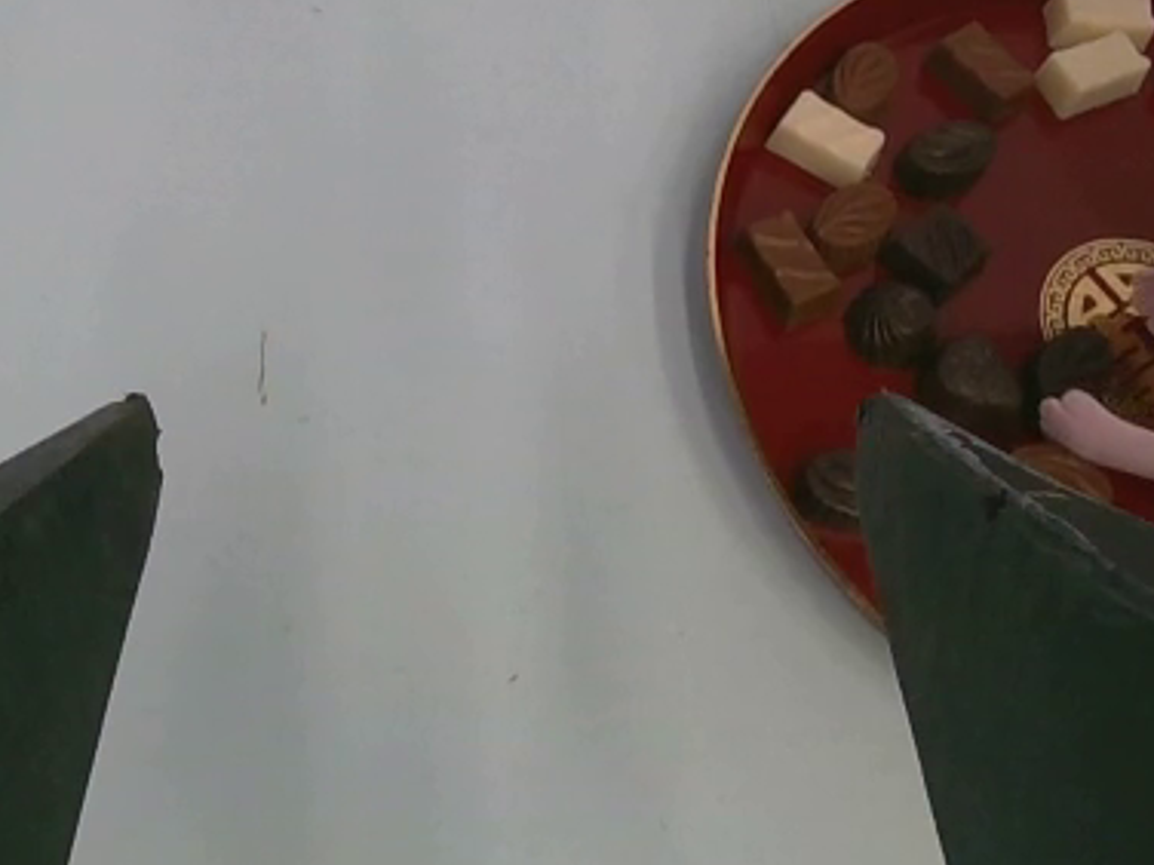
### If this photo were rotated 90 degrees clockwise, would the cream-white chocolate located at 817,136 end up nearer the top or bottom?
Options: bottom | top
bottom

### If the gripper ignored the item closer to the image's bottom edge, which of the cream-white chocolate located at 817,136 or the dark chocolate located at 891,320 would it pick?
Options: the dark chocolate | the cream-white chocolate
the cream-white chocolate

